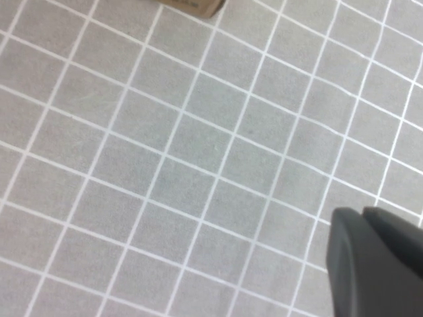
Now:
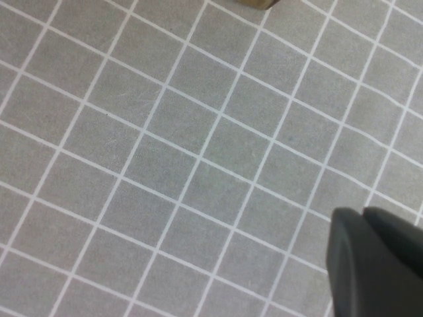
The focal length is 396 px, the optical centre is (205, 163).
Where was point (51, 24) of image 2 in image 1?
[12, 33]
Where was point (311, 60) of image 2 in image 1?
[266, 56]
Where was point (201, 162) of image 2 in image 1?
[166, 158]
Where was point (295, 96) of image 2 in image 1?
[253, 91]
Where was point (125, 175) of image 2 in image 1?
[92, 175]
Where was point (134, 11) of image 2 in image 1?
[93, 17]
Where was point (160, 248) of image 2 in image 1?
[131, 244]
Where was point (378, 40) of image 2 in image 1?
[328, 35]
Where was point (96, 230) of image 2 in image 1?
[66, 229]
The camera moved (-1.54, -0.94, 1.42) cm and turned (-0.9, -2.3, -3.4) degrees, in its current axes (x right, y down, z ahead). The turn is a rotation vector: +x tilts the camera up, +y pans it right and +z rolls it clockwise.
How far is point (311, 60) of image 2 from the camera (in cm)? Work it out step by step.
In image 1: (266, 56)
Lens distortion: small
With the camera's turn undone = (266, 56) rotated by (0.9, 2.3, 3.4) degrees = (289, 53)
Disparity in x = 289 - 311 = -22 px
Pixels from centre = 289 - 205 = 84 px
Depth = (focal length * move right - pixels from centre * move ahead) / disparity = (396 * (-1.54) - 84 * 1.42) / (-22) = (-609.84 - 119.28) / (-22) = -729.12 / (-22) = 33.1 cm
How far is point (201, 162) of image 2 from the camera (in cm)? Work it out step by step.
In image 1: (166, 158)
Lens distortion: small
With the camera's turn undone = (166, 158) rotated by (0.9, 2.3, 3.4) degrees = (183, 150)
Disparity in x = 183 - 201 = -18 px
Pixels from centre = 183 - 205 = -22 px
Depth = (focal length * move right - pixels from centre * move ahead) / disparity = (396 * (-1.54) - (-22) * 1.42) / (-18) = (-609.84 - (-31.24)) / (-18) = -578.6 / (-18) = 32.1 cm
